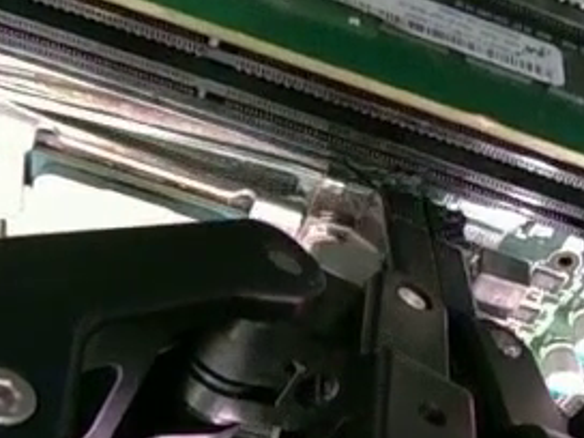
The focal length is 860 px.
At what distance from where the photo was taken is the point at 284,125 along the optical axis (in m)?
0.145

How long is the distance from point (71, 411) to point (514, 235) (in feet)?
0.335

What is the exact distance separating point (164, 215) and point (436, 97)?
71 mm

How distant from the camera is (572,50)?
0.119 metres

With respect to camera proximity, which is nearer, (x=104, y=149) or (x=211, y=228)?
(x=211, y=228)

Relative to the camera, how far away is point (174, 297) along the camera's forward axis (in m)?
0.096

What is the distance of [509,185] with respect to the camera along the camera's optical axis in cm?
14.3

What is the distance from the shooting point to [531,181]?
14.5 cm

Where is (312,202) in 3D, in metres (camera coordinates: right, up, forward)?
(0.004, 0.003, 0.156)

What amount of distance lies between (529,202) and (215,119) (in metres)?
0.055

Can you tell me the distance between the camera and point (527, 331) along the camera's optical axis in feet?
0.569

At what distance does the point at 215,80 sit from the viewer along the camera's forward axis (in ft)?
0.464

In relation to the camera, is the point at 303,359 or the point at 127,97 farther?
the point at 127,97

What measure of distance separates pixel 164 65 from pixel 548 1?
0.060 m

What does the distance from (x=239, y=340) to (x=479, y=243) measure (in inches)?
2.72

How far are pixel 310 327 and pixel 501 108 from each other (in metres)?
0.037

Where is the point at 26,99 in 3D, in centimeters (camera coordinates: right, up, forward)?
(-4.5, 2.0, 15.0)

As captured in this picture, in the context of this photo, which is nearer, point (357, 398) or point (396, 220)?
point (357, 398)

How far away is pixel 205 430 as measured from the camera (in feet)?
0.347

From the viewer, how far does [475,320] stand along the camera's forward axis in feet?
0.405

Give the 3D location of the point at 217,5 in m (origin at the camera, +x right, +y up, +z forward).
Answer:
(-0.009, 0.025, 0.103)
